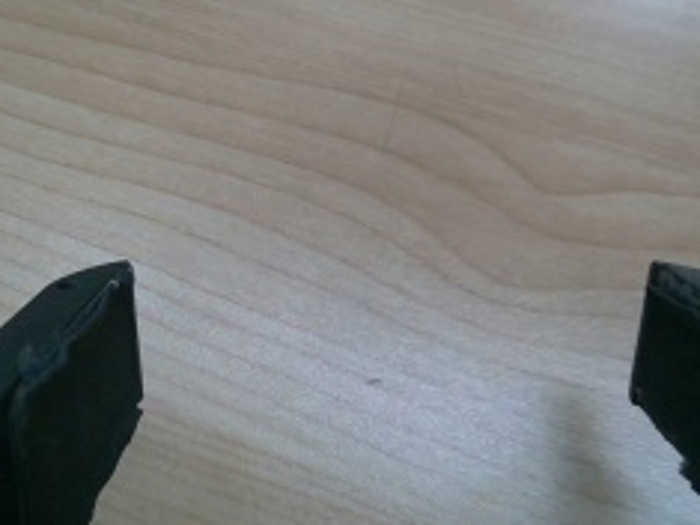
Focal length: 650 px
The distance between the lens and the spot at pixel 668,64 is 15.8 cm.
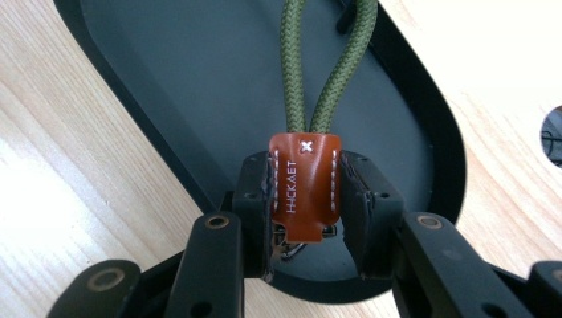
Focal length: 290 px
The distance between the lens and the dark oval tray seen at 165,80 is 18.5 cm.
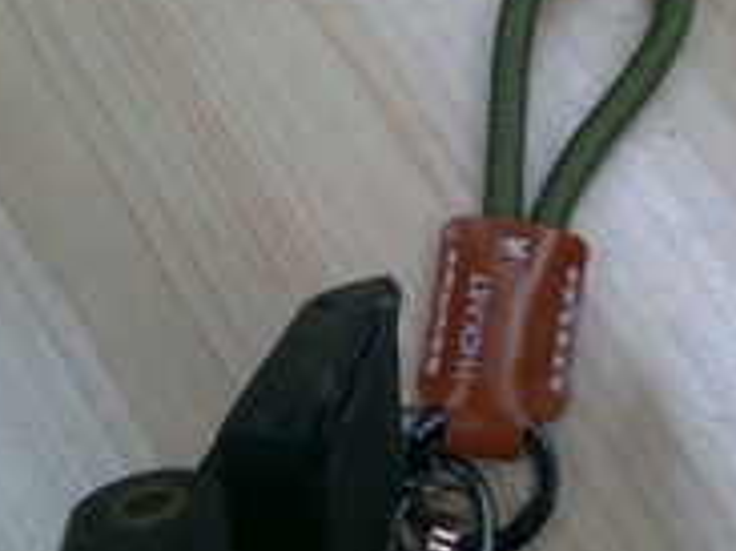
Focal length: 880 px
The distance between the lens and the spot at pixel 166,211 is 17.0 cm.
